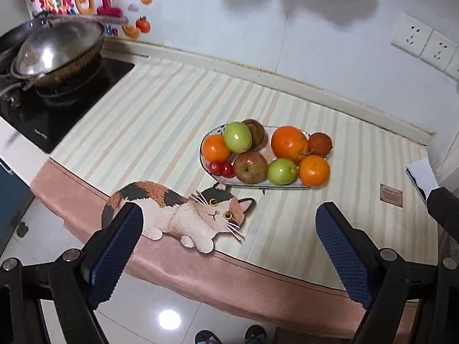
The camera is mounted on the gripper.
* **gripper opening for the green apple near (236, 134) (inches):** 2.0
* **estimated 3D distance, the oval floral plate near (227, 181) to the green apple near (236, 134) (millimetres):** 93
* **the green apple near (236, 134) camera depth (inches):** 17.7
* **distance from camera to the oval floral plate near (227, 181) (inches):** 18.3
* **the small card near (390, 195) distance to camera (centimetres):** 48.2
